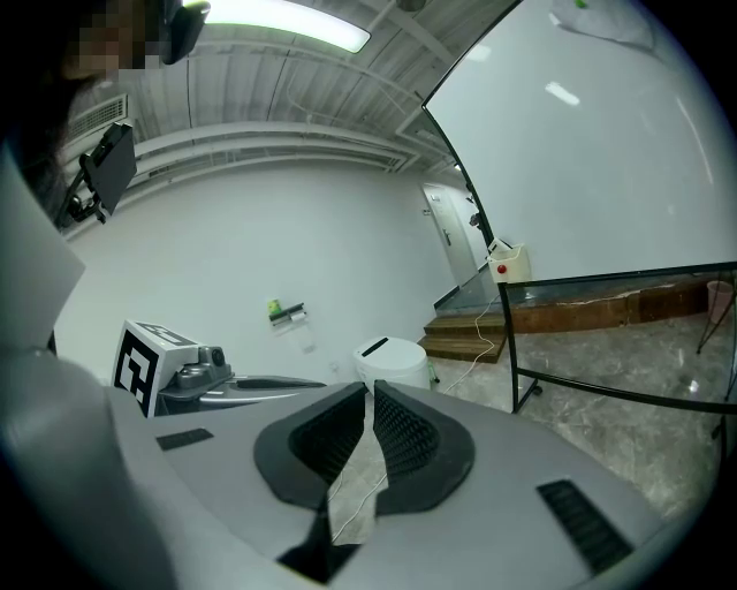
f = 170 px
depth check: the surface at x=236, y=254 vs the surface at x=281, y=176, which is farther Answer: the surface at x=281, y=176
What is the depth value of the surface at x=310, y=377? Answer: 4.5 feet
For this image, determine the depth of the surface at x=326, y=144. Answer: 4.7 feet
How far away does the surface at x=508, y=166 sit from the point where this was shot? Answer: 1.4 feet
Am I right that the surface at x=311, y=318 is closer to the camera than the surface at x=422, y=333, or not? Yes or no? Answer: yes
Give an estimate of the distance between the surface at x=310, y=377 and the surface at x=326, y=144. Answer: 7.4 feet
